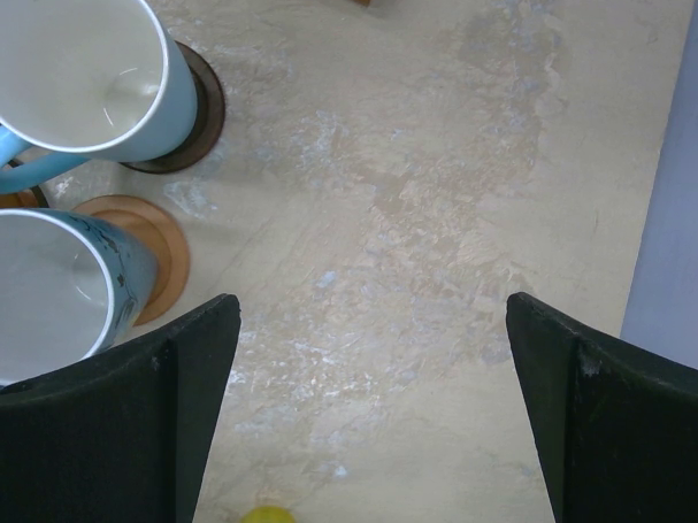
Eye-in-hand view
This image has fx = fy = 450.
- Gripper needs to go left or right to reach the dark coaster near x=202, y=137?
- left
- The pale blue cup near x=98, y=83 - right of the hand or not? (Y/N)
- N
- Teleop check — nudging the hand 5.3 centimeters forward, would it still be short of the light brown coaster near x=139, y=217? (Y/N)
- Y
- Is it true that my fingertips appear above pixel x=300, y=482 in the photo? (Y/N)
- Y
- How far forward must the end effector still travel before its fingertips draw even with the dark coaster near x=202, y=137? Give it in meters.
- around 0.172 meters
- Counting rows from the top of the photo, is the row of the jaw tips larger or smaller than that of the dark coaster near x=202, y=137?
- larger
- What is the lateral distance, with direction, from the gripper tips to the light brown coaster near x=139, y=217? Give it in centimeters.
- left: 15.8 centimeters
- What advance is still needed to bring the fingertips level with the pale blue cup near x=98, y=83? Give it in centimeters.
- around 17.2 centimeters
